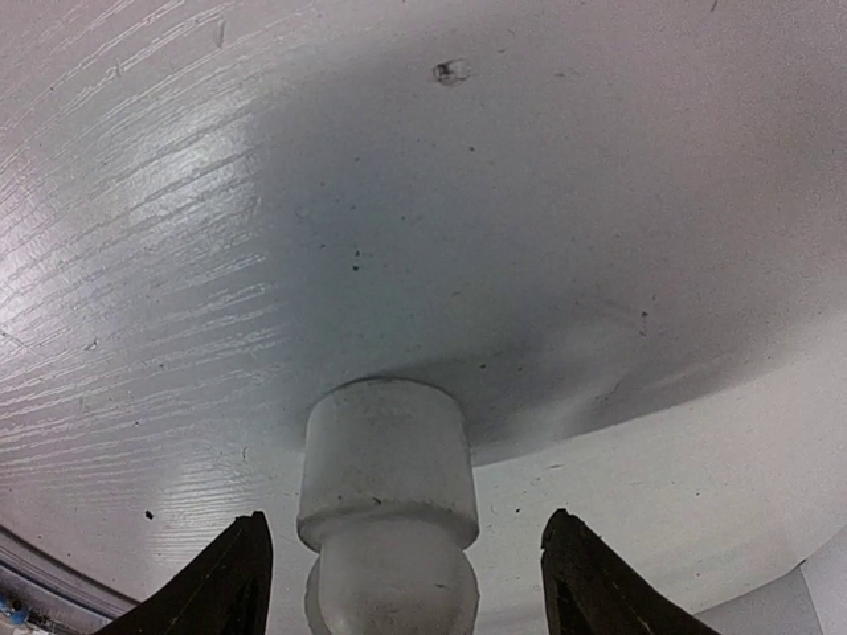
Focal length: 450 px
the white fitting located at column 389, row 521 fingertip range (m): 0.03
